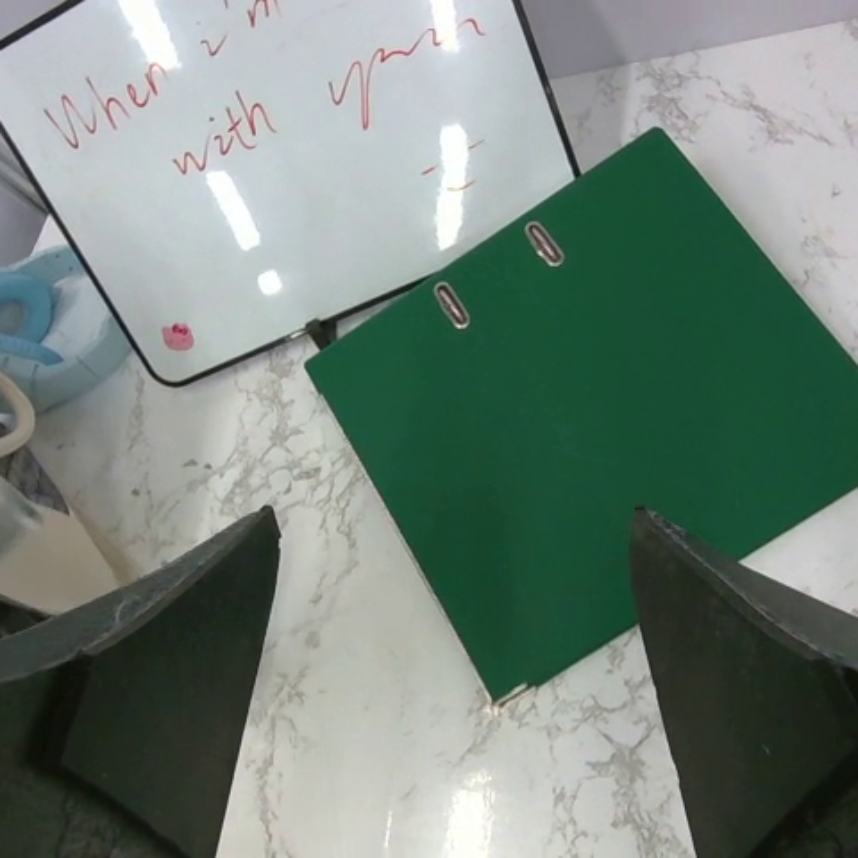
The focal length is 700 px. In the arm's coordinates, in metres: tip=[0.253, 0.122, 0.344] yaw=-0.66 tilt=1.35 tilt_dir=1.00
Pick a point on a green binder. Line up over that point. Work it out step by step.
Green binder: pixel (615, 358)
Going straight down, the gripper lands at: (649, 690)
Gap right in the picture ≈ 0.010 m (measured in the arm's xy plane; from this camera angle, the point appears left of the landing spot)
Gap up in the picture ≈ 0.209 m
Picture right, in the arm's axes = (cos(yaw), sin(yaw)) = (cos(-0.66), sin(-0.66)) = (0.790, -0.613)
Picture up, in the arm's axes = (-sin(yaw), cos(yaw)) = (0.613, 0.790)
Move = gap right × picture right + gap up × picture up = 0.010 × (0.790, -0.613) + 0.209 × (0.613, 0.790) = (0.136, 0.159) m
Goal = tip + move = (0.253, 0.122) + (0.136, 0.159) = (0.389, 0.281) m
Length of the move = √(0.136² + 0.159²) = 0.209 m
Lined up already (within 0.02 m)? 0.209 ≥ 0.02, so no
